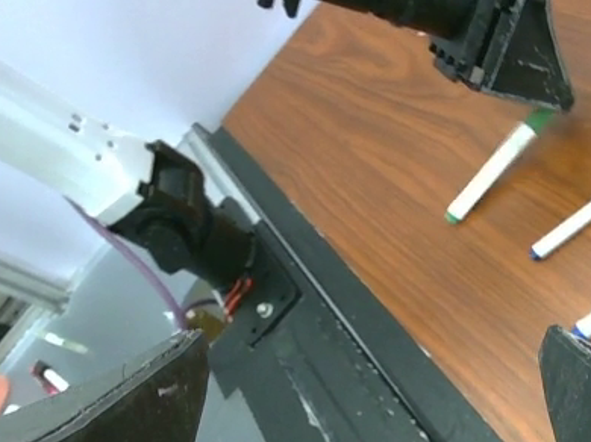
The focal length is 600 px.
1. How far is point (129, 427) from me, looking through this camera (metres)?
0.105 m
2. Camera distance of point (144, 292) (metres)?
0.721 m
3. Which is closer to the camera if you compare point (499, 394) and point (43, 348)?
point (499, 394)
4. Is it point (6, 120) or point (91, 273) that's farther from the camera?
point (91, 273)
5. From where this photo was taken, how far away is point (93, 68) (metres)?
0.760 m
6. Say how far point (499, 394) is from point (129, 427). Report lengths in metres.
0.316 m
